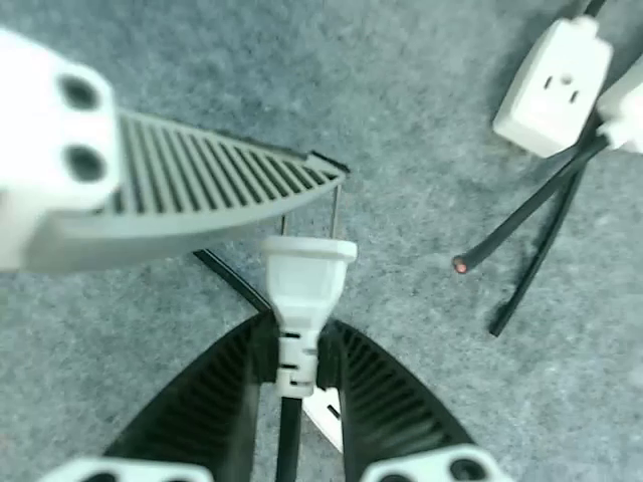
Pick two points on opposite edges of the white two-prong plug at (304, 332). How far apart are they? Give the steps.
True span ≈ 4.2 cm
Endpoints: (300, 398), (310, 237)
Span in pixels = sqrt((310 - 300)^2 + (398 - 237)^2) = 161 px
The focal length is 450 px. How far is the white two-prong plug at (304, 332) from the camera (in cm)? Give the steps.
Depth = focal length * true span / span in pixels = 450 * 4.2 / 161 = 11.7 cm
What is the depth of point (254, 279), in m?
0.191
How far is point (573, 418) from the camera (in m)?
0.194
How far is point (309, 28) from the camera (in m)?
0.199
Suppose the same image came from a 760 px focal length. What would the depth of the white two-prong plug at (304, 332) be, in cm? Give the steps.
Depth = focal length * true span / span in pixels = 760 * 4.2 / 161 = 19.8 cm
